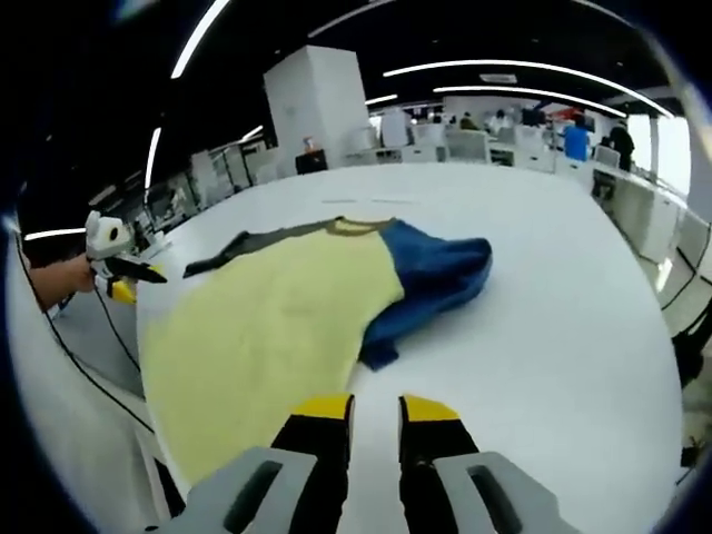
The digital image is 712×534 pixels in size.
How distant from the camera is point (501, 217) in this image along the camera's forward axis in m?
0.324

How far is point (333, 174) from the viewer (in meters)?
0.990

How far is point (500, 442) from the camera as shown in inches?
3.97

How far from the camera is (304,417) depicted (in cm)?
7.7

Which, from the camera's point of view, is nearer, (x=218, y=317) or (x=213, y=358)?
(x=213, y=358)

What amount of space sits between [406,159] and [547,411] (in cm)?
253.3

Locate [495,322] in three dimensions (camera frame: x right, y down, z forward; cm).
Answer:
(10.6, 3.1, 17.5)

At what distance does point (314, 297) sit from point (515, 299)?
203mm

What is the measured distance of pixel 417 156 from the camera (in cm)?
211.1

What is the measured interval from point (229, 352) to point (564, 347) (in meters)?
0.307

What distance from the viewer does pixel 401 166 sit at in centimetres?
82.1

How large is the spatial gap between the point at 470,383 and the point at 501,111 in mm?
6454

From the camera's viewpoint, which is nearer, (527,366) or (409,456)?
(409,456)

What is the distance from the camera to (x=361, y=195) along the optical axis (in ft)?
1.823

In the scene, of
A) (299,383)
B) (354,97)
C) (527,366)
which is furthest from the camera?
(354,97)

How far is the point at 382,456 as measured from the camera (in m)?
0.113

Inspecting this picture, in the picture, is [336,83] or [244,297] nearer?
[244,297]

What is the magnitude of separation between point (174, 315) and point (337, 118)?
3.214 metres

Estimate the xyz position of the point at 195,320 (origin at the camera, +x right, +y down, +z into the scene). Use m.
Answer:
(-0.243, 0.051, 0.264)

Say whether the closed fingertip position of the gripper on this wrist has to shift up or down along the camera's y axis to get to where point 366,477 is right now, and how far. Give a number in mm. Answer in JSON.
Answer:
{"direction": "down", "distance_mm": 57}

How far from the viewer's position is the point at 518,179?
0.492 m

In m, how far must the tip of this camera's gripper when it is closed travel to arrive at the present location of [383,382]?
0.032

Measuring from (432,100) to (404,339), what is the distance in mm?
6579

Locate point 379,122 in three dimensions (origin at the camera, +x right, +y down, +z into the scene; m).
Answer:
(0.131, -1.805, 2.184)

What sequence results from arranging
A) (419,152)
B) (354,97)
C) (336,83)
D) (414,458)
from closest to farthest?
1. (414,458)
2. (419,152)
3. (336,83)
4. (354,97)

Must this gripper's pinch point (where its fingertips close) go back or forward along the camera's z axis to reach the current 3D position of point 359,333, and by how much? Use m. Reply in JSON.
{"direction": "forward", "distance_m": 0.065}

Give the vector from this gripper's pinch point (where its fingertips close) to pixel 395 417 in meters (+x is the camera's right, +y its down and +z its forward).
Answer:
(0.006, 0.030, 0.005)
